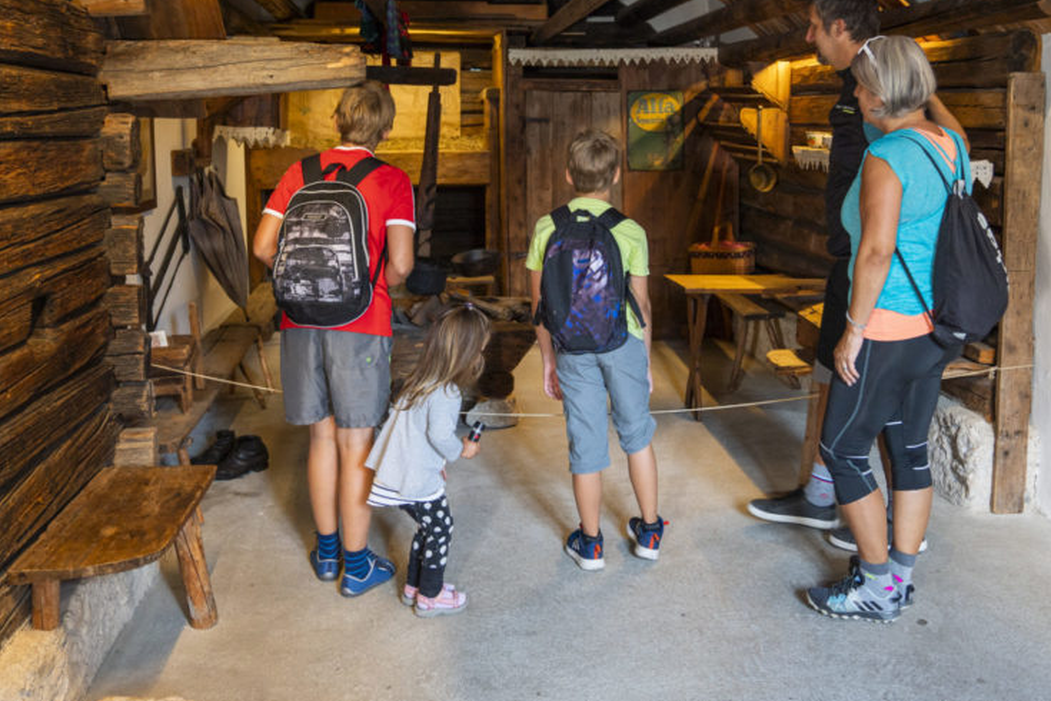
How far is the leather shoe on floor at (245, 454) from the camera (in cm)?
482.8
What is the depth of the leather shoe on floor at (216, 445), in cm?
488.3
